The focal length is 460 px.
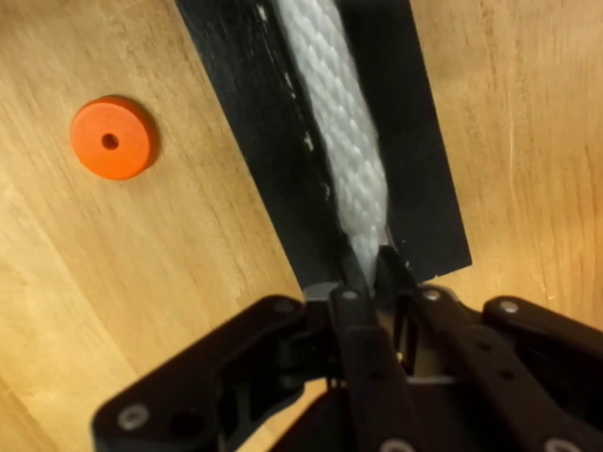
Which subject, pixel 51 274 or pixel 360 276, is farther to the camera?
pixel 51 274

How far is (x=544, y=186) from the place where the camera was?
0.241 metres

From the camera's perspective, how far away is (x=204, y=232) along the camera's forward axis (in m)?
0.238

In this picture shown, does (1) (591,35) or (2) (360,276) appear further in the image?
(1) (591,35)

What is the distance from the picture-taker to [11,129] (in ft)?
0.687

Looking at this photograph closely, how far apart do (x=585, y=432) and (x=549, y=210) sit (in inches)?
7.71

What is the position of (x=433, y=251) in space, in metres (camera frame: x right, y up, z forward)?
(0.055, -0.011, 0.194)

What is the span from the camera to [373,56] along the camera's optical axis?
153 millimetres

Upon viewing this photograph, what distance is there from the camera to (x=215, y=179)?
0.745 ft

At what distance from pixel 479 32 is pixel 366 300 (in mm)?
145

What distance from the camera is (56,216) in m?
0.229

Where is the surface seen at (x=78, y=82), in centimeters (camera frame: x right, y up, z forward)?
(-10.0, 6.4, 20.3)

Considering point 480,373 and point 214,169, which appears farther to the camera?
point 214,169

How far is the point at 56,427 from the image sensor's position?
290 mm

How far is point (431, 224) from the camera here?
0.617ft

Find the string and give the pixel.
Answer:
(334, 107)

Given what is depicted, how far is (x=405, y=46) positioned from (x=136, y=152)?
0.412 feet

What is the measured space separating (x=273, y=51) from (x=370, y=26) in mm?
32
